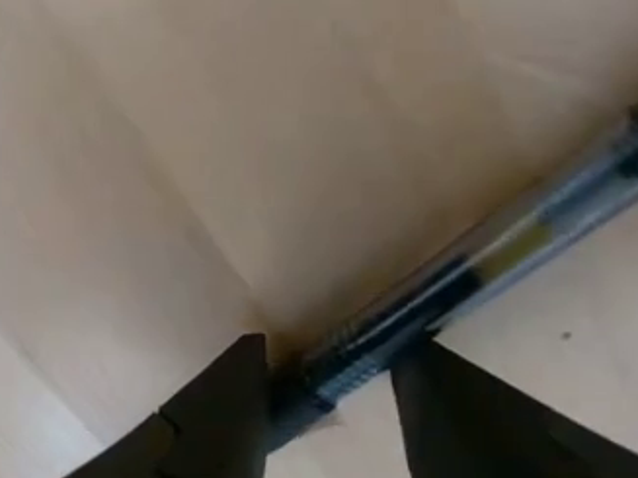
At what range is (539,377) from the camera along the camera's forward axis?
95mm

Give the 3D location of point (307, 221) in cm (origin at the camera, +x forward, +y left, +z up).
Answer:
(9.4, 0.2, 0.3)

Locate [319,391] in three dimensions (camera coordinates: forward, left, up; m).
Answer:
(0.098, 0.000, -0.024)

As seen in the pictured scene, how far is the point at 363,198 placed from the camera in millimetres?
92

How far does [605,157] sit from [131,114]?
0.06 metres

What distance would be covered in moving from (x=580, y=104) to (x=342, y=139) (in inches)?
1.24

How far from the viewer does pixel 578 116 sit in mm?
87

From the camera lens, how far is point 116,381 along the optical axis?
10.9 cm

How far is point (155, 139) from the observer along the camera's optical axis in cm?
8.8

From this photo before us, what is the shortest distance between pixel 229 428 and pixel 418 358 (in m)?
0.03

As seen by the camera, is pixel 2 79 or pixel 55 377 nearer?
pixel 2 79

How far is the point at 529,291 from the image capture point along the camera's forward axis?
0.09 meters

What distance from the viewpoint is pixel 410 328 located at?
3.60 inches

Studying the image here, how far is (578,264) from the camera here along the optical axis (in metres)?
0.09

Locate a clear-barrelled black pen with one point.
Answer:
(560,215)

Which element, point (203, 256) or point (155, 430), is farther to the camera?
point (203, 256)

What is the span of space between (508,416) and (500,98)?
1.60 inches
